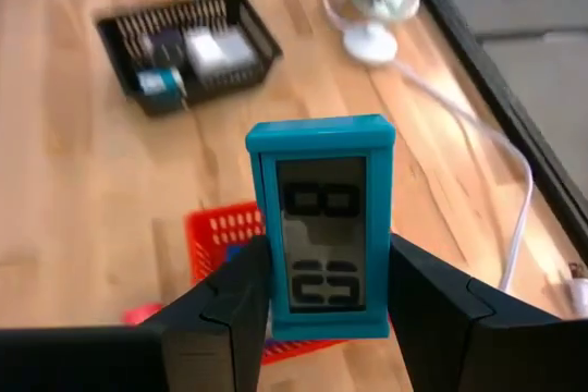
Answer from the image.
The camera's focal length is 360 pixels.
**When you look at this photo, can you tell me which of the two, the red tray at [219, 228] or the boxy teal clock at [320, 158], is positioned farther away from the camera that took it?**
The red tray

